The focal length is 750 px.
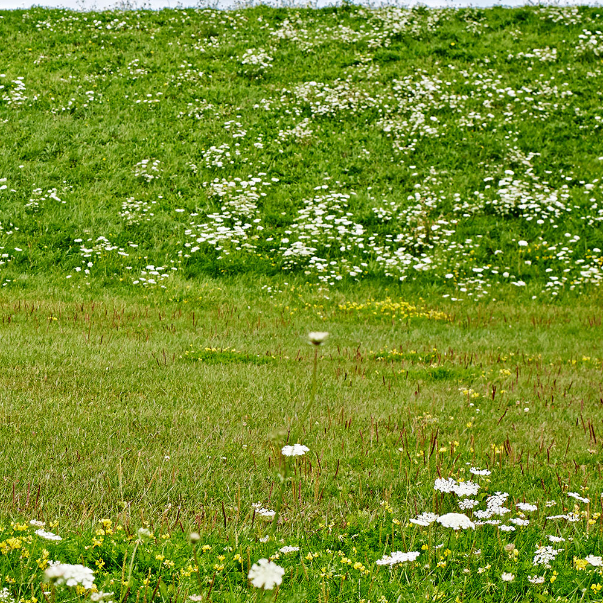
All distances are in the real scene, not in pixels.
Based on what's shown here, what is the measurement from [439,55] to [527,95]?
4100 millimetres

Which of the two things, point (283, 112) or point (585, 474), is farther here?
point (283, 112)

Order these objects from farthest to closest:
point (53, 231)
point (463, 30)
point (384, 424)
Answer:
point (463, 30), point (53, 231), point (384, 424)

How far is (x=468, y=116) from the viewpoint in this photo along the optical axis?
23.0m

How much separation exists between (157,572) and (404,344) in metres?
8.47

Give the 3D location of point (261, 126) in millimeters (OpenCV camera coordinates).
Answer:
(-1232, -5329, 22454)

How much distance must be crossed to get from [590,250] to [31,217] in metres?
13.4

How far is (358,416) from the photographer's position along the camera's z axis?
8.03m

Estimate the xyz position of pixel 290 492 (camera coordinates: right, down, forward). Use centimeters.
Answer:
(-9, 150, 593)

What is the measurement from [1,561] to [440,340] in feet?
31.3

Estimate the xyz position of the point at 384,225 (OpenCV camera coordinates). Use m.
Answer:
(2.06, -1.89, 18.55)

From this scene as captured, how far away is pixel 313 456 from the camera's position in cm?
669

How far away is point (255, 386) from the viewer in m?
9.08

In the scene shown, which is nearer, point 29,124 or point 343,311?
point 343,311

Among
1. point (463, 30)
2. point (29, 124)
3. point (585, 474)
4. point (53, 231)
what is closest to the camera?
point (585, 474)

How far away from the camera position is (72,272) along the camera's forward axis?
1599 cm

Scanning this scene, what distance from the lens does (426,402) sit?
8.72 meters

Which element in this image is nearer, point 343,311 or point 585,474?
point 585,474

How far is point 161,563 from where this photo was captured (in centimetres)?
423

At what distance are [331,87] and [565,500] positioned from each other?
20.4 meters

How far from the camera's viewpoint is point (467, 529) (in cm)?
523

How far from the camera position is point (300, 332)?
41.5ft

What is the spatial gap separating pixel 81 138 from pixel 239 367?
45.5ft
